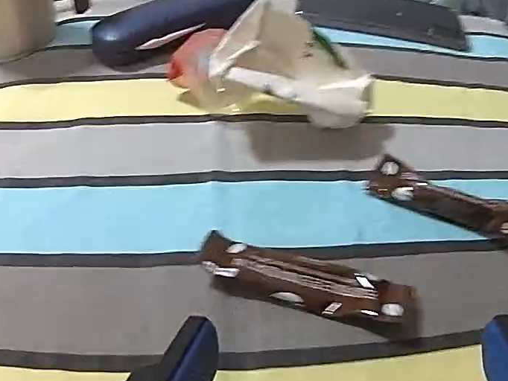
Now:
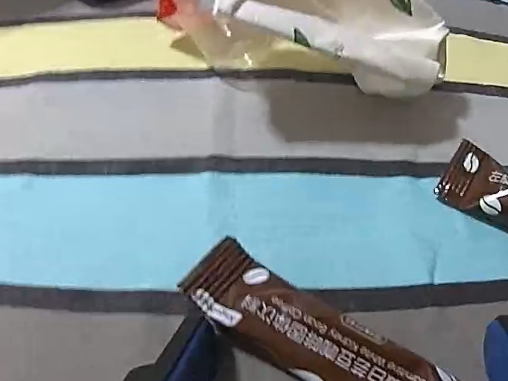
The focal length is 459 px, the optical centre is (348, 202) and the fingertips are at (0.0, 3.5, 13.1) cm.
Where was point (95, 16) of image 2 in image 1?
[117, 77]
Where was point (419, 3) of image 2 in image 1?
[351, 61]
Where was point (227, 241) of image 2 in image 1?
[215, 234]
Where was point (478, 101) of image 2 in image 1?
[401, 128]
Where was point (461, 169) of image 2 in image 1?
[382, 173]
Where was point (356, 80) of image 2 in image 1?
[308, 118]
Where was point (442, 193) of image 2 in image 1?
[368, 189]
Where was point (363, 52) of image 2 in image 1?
[312, 98]
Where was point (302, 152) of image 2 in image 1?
[274, 167]
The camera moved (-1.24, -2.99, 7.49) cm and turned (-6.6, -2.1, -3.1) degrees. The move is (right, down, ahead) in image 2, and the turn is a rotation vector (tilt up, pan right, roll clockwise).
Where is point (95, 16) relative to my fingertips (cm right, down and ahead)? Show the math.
Same point in image 1: (117, 77)
Lens distortion: too large to triangulate
Estimated depth ~ 19.9 cm
Right of the camera ~ -13.2 cm
Down from the camera ~ -9.7 cm
Offset = (right, down, depth) - fingertips = (-13.2, -9.7, 19.9) - (0.0, 3.5, 13.1) = (-13.2, -13.2, 6.8) cm
Between the fingers? no
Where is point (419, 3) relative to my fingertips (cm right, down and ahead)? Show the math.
Same point in image 1: (351, 61)
Lens distortion: too large to triangulate
Estimated depth ~ 17.4 cm
Right of the camera ~ 2.9 cm
Down from the camera ~ -8.1 cm
Offset = (right, down, depth) - fingertips = (2.9, -8.1, 17.4) - (0.0, 3.5, 13.1) = (2.9, -11.6, 4.3) cm
Between the fingers? no
